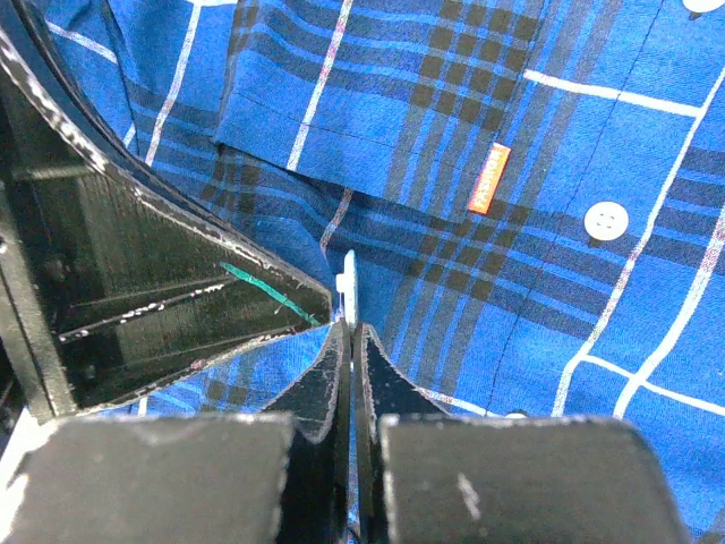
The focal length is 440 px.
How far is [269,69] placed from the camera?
6.63 inches

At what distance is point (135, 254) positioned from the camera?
0.111 metres

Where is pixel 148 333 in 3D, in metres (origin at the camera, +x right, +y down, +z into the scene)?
(-0.057, 0.016, 0.120)

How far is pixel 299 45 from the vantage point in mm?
169

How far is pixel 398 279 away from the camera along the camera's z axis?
0.173 metres

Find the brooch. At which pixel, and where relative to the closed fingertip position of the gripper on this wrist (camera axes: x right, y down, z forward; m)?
(349, 283), offset (-0.002, -0.017, -0.010)

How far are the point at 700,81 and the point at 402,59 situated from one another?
0.314 ft

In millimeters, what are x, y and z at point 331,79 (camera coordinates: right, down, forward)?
(-11, -74, 168)

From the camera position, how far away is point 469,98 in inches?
6.11

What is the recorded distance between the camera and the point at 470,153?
158mm

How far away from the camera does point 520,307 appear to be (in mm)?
157

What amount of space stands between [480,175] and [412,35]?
56 mm

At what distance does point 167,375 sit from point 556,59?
16.0 cm

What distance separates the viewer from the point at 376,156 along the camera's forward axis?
0.541 feet

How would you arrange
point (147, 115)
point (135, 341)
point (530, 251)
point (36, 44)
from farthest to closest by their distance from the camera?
1. point (147, 115)
2. point (530, 251)
3. point (135, 341)
4. point (36, 44)

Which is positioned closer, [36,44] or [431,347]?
[36,44]

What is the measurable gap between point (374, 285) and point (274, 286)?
0.052 metres

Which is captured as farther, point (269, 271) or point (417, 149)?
point (417, 149)
